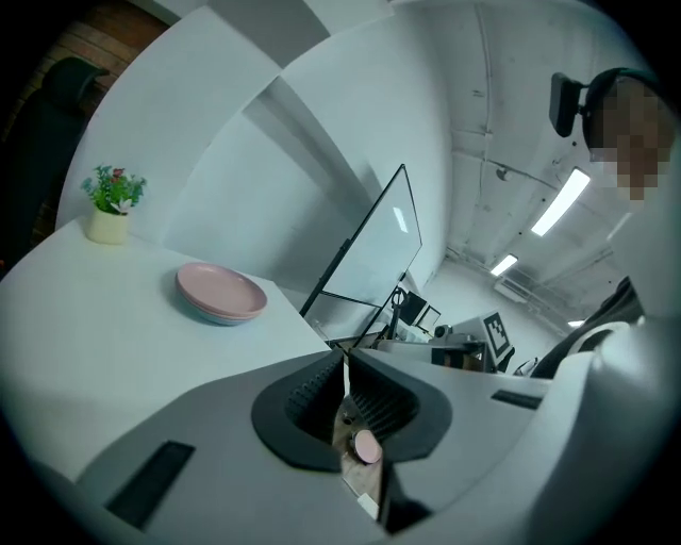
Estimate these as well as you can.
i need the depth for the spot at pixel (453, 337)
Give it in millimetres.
184
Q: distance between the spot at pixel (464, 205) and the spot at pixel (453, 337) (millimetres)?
3403
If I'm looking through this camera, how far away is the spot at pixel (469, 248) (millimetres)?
3692
